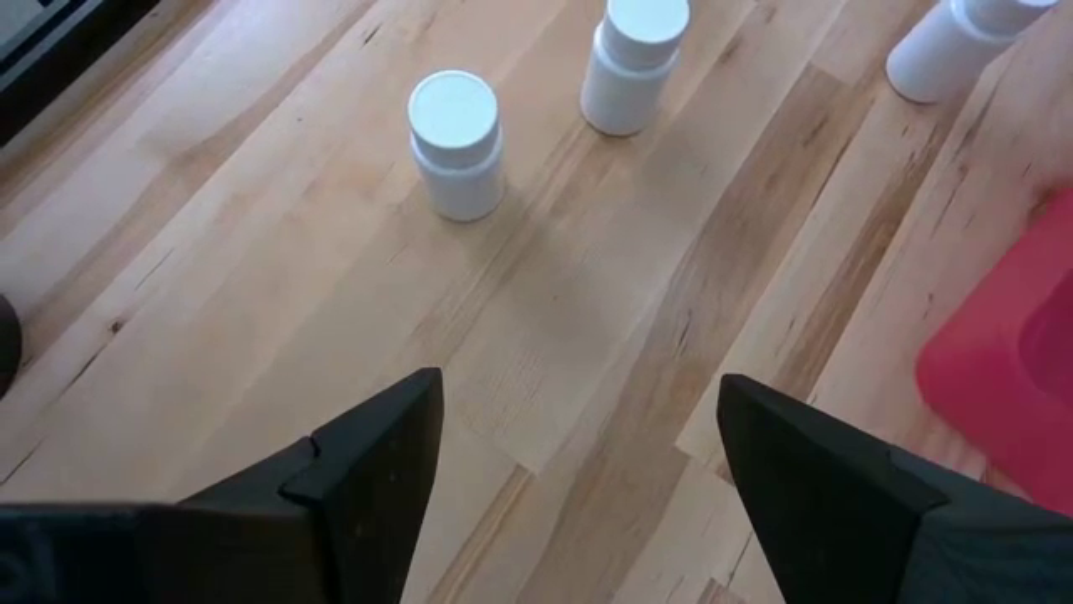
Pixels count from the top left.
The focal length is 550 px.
need width of the white cap near (x=453, y=99)
I need it in cm. Round it.
Answer:
The white cap near (x=453, y=99) is approximately 3 cm in width.
what's the real distance the white bottle near (x=642, y=27) to the white cap near (x=453, y=99)
I need it in cm. Round it.
Answer:
The white cap near (x=453, y=99) lies at a distance from the white bottle near (x=642, y=27) of about 9 cm.
